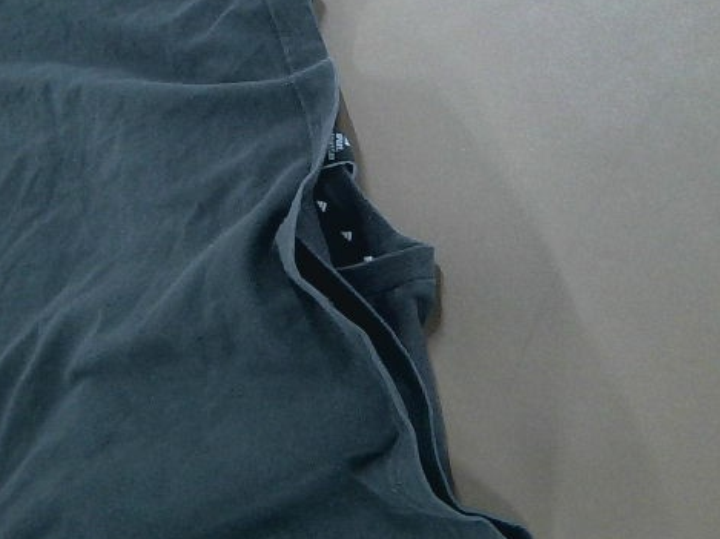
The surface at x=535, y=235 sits 30.3 centimetres from the camera.
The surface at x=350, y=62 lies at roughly 36.3 centimetres from the camera.
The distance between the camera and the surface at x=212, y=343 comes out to 31.9 centimetres.
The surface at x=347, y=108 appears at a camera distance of 35.8 centimetres.
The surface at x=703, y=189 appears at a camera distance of 28.0 centimetres.
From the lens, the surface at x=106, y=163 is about 39.5 centimetres away.
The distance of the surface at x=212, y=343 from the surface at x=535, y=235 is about 14.9 centimetres.
